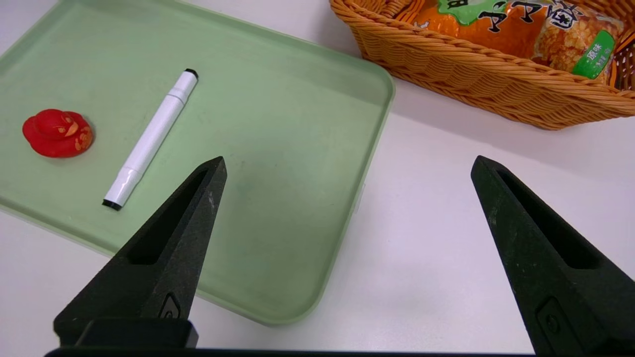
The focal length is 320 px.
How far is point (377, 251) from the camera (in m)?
0.272
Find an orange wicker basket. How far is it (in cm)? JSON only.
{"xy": [547, 98], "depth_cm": 27.2}
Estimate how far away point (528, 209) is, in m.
0.092
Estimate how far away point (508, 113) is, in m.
0.323
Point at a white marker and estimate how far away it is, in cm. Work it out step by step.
Location: (137, 161)
Endpoints: (110, 207), (192, 70)
Size in the image = sqrt((192 - 110)**2 + (207 - 70)**2) = 160 px
Physical size ~ 15.0 cm
Distance from the camera = focal length * physical size / size in the image = 320 * 15.0 / 160 = 30.0 cm
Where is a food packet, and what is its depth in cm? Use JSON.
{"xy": [554, 32], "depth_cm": 26.9}
